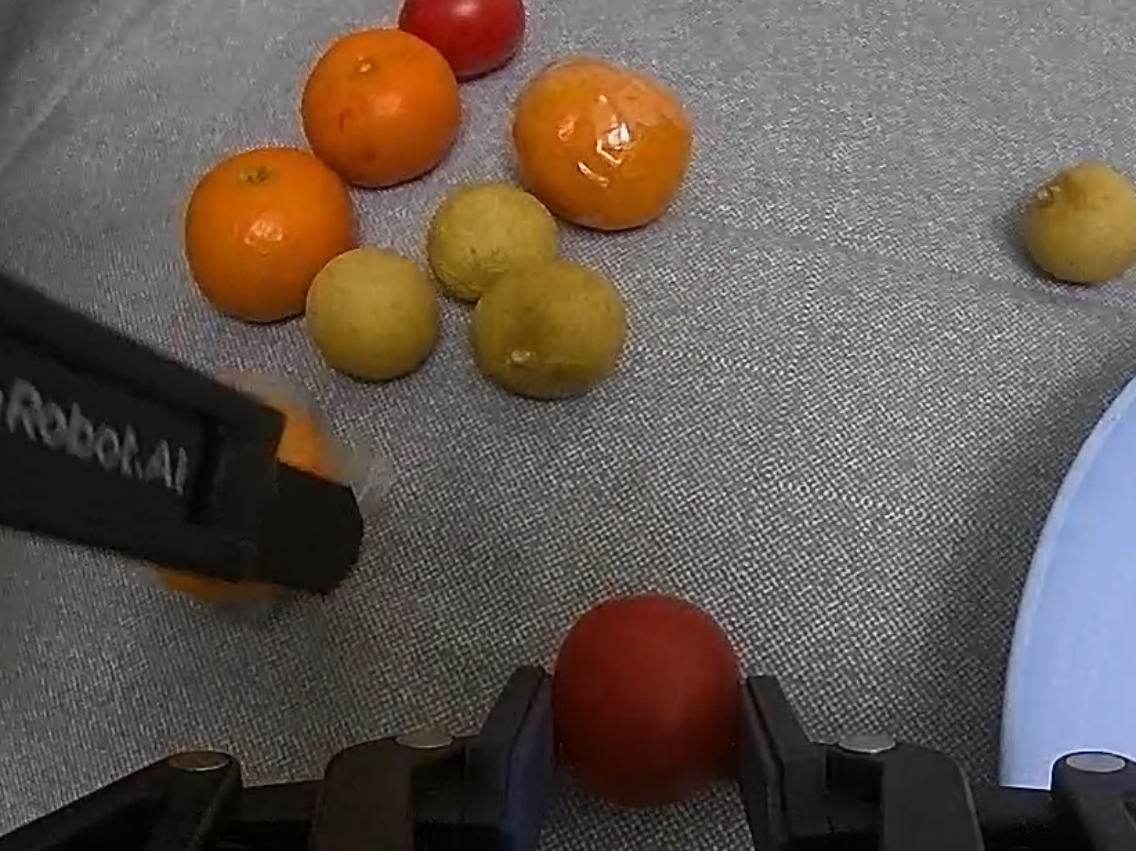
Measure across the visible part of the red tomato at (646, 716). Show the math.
True size ≈ 3.0 cm
Edges: (646, 593), (646, 806)
Size in the image = 806 - 593 = 213 px
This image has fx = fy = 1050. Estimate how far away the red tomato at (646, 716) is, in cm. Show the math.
Distance from the camera = focal length · true size / size in the image = 1050 · 3.0 / 213 = 14.8 cm
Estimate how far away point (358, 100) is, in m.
0.225
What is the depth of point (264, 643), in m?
0.192
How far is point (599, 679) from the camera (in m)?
0.141
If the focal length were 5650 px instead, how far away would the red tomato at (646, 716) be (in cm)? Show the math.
Distance from the camera = focal length · true size / size in the image = 5650 · 3.0 / 213 = 79.6 cm
